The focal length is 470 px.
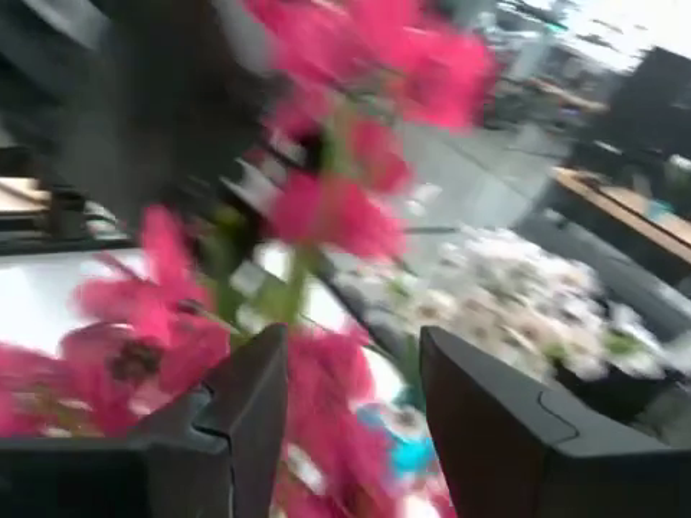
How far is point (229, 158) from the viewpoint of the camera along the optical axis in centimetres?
12.5

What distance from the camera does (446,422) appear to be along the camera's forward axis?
0.090m

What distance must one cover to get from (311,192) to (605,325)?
27.9cm

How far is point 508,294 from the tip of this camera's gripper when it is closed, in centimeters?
25.0

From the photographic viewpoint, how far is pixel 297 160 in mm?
135

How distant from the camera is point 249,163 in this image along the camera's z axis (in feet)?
0.430

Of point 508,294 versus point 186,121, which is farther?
point 508,294

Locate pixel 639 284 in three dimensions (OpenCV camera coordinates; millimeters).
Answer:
(1476, 127, 2424)

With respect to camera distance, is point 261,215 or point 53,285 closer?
point 261,215

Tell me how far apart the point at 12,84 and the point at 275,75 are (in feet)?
0.228

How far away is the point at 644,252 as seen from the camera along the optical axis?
2.431 meters

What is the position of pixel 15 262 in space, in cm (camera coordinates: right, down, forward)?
(-40.5, 0.4, 53.8)

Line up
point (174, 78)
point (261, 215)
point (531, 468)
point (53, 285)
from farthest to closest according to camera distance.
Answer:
1. point (53, 285)
2. point (261, 215)
3. point (174, 78)
4. point (531, 468)

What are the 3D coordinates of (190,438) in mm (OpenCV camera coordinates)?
(-19, 22, 56)

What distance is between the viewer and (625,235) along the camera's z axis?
8.136ft

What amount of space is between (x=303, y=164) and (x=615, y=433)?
0.100m

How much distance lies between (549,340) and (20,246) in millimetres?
591

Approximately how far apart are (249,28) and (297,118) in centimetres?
2.7

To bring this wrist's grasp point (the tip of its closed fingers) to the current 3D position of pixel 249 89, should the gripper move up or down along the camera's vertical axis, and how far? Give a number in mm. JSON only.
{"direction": "up", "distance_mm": 62}

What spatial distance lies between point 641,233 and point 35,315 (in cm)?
263.6

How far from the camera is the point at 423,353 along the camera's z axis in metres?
0.102

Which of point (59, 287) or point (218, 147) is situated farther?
point (59, 287)

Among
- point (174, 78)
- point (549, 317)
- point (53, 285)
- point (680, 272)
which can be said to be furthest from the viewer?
point (680, 272)

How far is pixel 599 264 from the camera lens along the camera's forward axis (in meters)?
2.564

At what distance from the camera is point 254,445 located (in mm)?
68

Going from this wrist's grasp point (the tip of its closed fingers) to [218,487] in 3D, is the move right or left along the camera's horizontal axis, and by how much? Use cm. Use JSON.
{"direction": "left", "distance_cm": 1.7}

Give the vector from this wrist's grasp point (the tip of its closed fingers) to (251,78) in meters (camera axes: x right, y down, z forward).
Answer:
(-0.027, -0.064, 0.006)
